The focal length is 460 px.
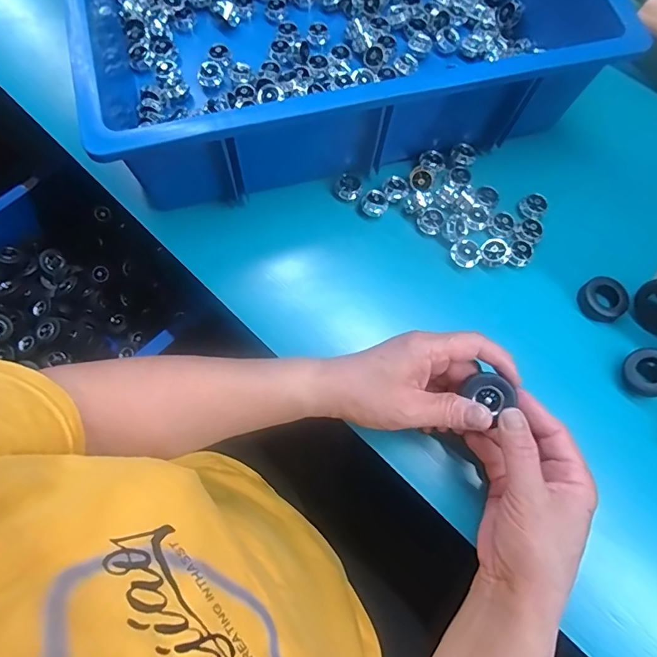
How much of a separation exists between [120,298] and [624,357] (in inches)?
22.88

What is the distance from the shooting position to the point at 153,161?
339mm

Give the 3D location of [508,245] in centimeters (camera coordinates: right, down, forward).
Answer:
(16.0, -7.4, 40.9)

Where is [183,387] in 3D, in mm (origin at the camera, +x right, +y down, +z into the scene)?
(-100, 41, 315)

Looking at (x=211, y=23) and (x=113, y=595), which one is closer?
(x=113, y=595)

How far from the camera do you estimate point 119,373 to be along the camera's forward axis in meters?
0.322

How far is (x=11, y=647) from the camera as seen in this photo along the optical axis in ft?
0.514

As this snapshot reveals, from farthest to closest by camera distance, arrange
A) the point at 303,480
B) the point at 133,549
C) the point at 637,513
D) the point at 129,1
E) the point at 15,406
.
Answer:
the point at 303,480, the point at 129,1, the point at 637,513, the point at 15,406, the point at 133,549

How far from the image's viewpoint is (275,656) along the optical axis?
229 mm

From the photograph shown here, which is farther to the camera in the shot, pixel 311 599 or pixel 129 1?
pixel 129 1

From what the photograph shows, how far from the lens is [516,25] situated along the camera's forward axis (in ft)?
1.614

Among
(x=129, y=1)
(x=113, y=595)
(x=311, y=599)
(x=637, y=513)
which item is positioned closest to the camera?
(x=113, y=595)

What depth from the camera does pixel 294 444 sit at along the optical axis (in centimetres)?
59.4

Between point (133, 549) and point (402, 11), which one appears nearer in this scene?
point (133, 549)

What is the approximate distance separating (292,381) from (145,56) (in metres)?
0.377

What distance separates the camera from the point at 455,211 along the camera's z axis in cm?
41.8

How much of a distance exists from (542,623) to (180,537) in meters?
0.214

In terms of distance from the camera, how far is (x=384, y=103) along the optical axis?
34.3 cm

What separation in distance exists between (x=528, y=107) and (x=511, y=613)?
394 mm

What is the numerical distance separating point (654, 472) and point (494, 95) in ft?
1.099

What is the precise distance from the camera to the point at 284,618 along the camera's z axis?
0.265m

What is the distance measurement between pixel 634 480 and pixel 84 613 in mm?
389

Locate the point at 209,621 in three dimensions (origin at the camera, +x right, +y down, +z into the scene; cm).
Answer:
(-5.5, 13.5, 21.4)
